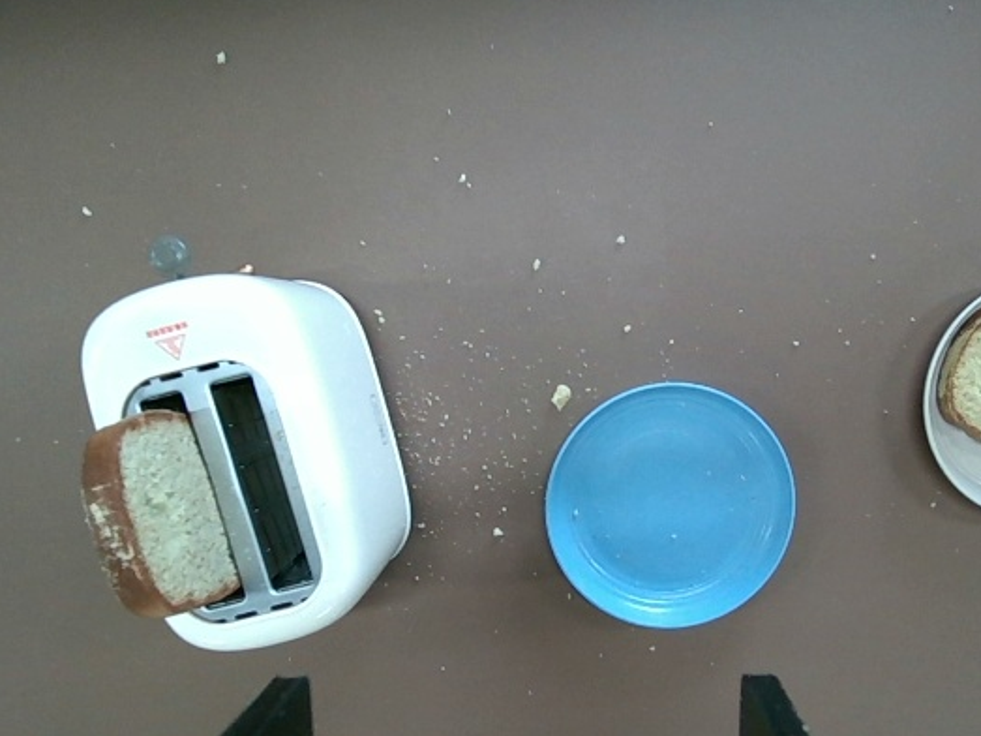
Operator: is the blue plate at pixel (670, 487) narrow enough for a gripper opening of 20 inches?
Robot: Yes.
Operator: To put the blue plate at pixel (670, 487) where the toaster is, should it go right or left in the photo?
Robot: Left.
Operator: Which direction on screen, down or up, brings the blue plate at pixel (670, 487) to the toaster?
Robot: Up.
